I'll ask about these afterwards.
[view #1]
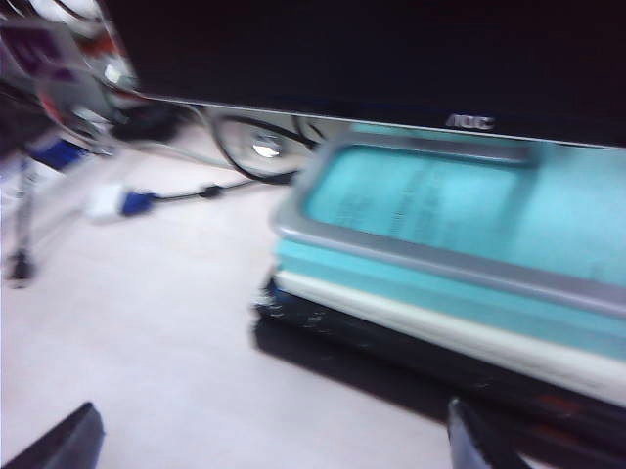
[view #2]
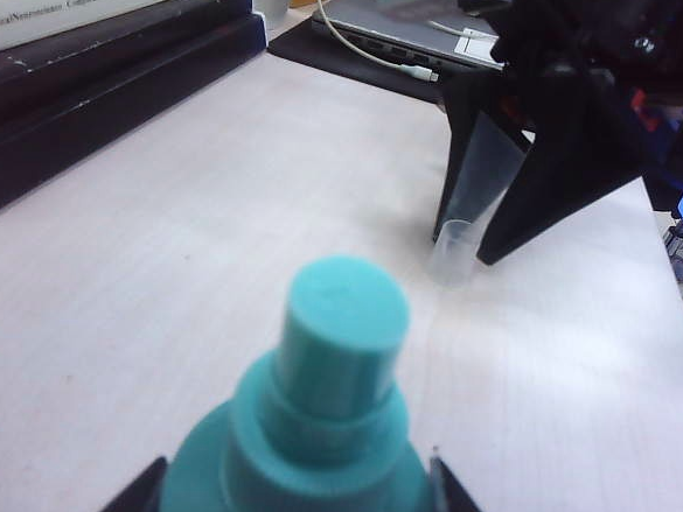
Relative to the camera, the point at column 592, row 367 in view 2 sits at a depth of 223 mm.
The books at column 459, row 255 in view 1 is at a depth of 306 mm.
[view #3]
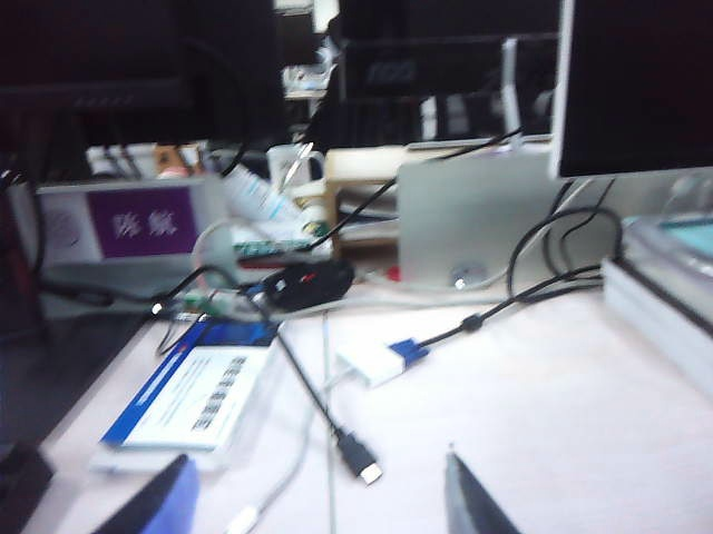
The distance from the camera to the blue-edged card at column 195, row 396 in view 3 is 414 mm.
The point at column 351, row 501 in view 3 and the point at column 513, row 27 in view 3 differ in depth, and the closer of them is the point at column 351, row 501 in view 3.
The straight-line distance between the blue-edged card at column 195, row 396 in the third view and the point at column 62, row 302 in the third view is 254 mm.
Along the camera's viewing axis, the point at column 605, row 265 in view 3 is 567 mm out.
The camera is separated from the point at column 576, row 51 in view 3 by 374 mm.
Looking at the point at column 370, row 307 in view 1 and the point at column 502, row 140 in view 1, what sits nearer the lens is the point at column 370, row 307 in view 1.
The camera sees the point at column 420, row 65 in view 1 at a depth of 259 mm.
